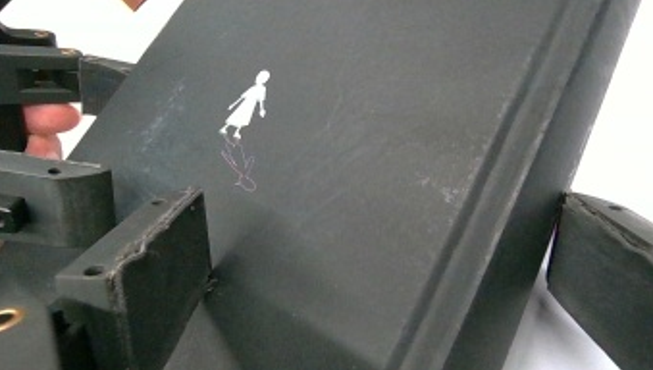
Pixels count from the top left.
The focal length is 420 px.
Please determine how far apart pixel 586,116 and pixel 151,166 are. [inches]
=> About 4.5 inches apart.
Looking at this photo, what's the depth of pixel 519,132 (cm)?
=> Estimated at 8.8 centimeters.
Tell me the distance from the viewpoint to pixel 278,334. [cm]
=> Maybe 8.1 centimeters.
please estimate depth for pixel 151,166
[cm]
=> Around 12.5 centimeters.
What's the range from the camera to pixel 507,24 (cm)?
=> 8.9 centimeters, roughly.
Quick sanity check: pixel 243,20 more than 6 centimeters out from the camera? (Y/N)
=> Y.
